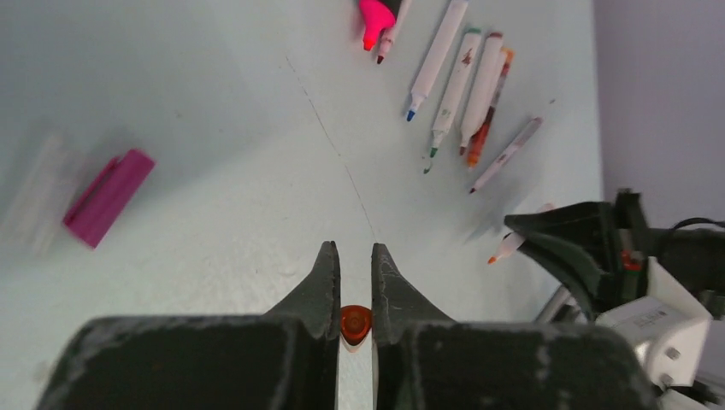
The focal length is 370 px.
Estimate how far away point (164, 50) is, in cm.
15.8
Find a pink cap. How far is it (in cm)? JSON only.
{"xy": [379, 17], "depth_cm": 21.5}
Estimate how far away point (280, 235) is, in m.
0.205
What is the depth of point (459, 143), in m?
0.304
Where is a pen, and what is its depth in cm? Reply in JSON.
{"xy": [429, 70], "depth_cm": 26.0}
